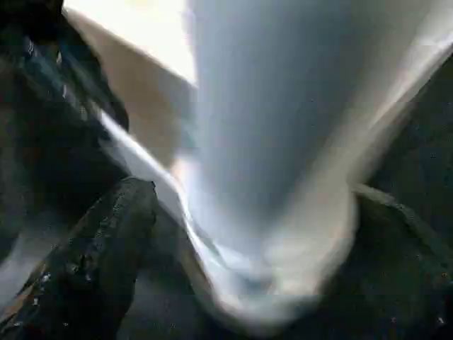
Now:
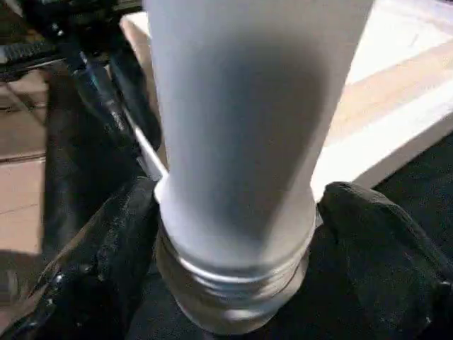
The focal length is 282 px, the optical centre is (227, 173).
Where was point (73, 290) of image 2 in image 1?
on the gripper
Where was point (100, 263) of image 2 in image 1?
on the gripper
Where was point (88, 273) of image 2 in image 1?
on the gripper
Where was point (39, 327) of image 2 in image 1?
on the gripper
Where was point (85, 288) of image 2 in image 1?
on the gripper
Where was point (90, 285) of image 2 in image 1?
on the gripper
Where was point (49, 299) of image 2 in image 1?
on the gripper
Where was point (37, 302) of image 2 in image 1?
on the gripper
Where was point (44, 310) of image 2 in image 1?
on the gripper
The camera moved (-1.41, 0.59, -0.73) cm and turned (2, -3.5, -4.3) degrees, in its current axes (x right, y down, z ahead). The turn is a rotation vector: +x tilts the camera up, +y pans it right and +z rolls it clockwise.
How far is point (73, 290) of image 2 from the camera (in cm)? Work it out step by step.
Match in image 1: it moves with the camera, so can't triangulate
Depth ≈ 5.6 cm
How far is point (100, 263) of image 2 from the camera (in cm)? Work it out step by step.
Match in image 1: it moves with the camera, so can't triangulate
Depth ≈ 6.0 cm
